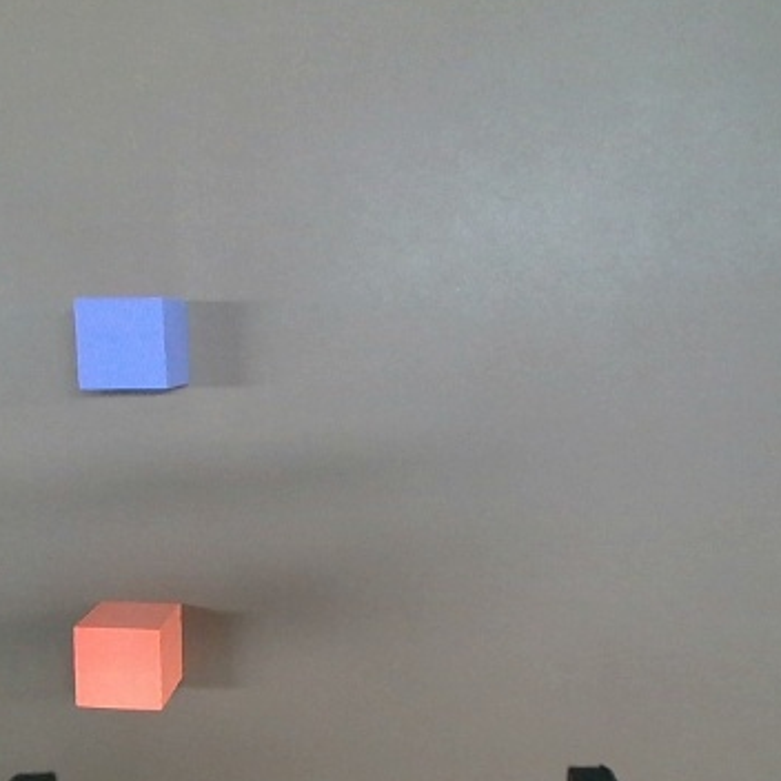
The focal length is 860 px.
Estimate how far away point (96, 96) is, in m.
0.598
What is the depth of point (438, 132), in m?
0.594
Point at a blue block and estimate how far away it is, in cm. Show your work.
Location: (132, 340)
Endpoints: (130, 298), (130, 389)
Size in pixels = 389 - 298 = 91 px
Physical size ≈ 6.0 cm
Distance from the camera = focal length * physical size / size in pixels = 860 * 6.0 / 91 = 56.7 cm
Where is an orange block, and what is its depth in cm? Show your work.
Location: (127, 640)
Endpoints: (74, 655), (180, 655)
Size in pixels = 180 - 74 = 106 px
Physical size ≈ 7.5 cm
Distance from the camera = focal length * physical size / size in pixels = 860 * 7.5 / 106 = 60.8 cm
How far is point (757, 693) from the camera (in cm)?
65.6
